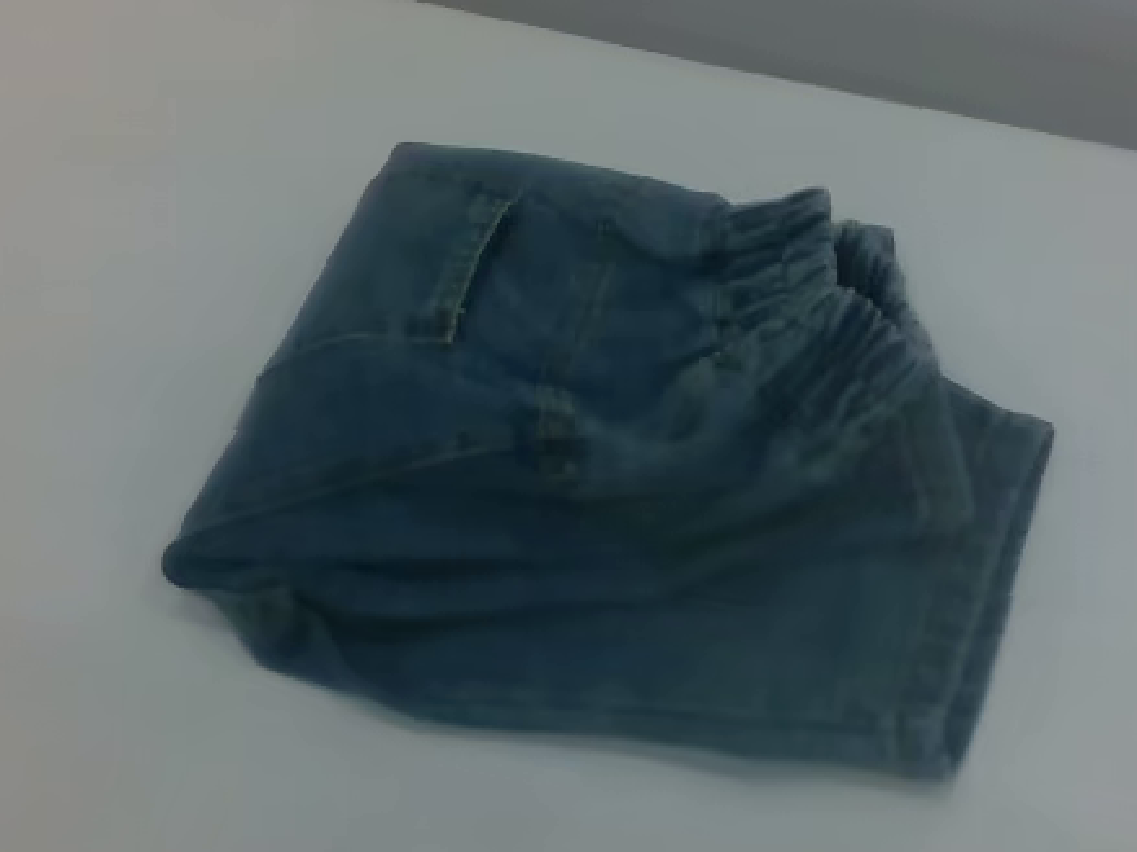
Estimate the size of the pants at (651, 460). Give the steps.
Physical span ≈ 28.8 cm
Endpoints: (245, 409), (1034, 508)
Span in the image = sqrt((1034 - 245)^2 + (508 - 409)^2) = 795 px
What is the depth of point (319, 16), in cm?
80.7
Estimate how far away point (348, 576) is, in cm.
53.4
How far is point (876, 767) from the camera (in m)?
0.511
